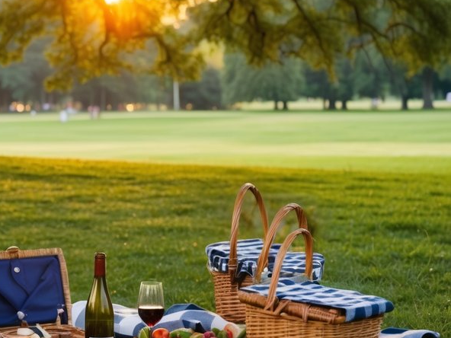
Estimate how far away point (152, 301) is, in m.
4.94
